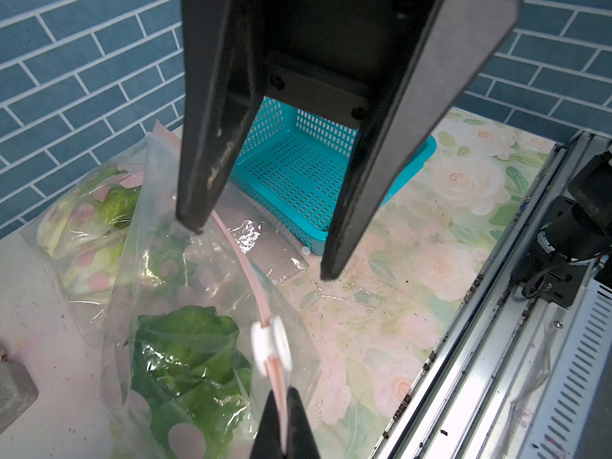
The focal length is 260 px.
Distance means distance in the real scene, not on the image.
The spot at (37, 161) and the spot at (548, 282) are 89 cm apart.
The distance from the camera to the spot at (453, 420) is 31 cm.
The spot at (589, 83) is at a depth of 55 cm.
